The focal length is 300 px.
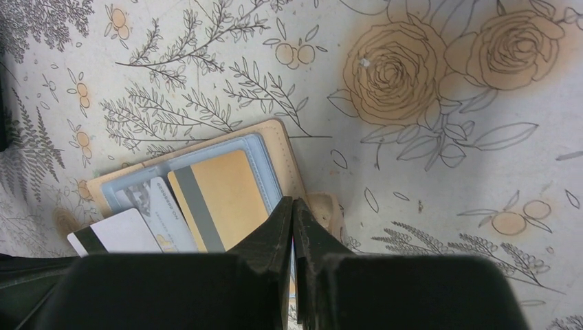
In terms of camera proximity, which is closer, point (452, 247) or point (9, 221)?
point (452, 247)

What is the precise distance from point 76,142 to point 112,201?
6.0 cm

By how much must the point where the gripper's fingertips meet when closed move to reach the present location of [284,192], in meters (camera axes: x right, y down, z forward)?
(-0.004, -0.006, 0.002)

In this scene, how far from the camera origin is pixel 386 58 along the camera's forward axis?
119 mm

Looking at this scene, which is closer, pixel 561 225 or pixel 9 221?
pixel 561 225

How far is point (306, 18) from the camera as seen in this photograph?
12.7 centimetres

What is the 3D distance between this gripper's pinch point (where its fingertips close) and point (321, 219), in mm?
17

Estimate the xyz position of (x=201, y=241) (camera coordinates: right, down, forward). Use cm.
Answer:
(-5.6, 4.4, 17.8)

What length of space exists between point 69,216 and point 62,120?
87 mm

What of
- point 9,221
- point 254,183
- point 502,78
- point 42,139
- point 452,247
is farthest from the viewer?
point 9,221

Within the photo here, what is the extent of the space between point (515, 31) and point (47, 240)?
377 mm

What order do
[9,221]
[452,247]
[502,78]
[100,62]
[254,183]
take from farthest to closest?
[9,221], [100,62], [254,183], [452,247], [502,78]

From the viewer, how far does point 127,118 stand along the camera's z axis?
0.616 feet

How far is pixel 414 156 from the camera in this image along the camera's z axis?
0.13 m

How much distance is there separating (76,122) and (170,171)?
0.10m

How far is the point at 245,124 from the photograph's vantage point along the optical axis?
0.15m

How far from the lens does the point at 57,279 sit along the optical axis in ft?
0.65

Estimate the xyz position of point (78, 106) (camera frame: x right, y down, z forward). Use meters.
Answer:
(-0.149, -0.042, 0.203)

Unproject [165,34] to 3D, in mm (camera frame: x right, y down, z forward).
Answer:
(-69, -71, 157)

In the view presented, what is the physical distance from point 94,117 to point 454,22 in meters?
0.22

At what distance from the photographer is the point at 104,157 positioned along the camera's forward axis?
0.21 metres

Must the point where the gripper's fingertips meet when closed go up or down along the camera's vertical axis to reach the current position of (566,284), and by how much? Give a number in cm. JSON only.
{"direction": "down", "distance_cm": 2.9}

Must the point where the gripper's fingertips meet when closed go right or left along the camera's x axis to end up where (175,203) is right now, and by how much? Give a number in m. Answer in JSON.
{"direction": "left", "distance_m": 0.070}

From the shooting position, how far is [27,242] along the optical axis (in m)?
0.30

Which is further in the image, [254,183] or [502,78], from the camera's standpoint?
[254,183]

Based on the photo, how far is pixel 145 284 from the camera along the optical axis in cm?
3.2

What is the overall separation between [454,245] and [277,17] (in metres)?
0.13
